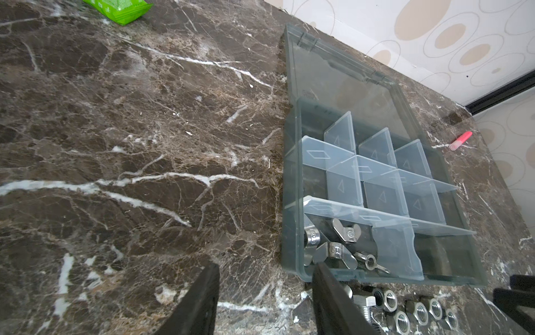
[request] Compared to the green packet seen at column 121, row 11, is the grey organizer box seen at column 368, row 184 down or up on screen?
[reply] down
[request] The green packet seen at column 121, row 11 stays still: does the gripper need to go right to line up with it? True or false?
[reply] false
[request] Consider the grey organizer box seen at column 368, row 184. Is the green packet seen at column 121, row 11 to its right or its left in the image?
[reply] left
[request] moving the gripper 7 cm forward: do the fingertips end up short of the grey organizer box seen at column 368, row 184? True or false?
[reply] true
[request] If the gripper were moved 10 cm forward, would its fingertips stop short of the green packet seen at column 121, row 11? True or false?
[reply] true
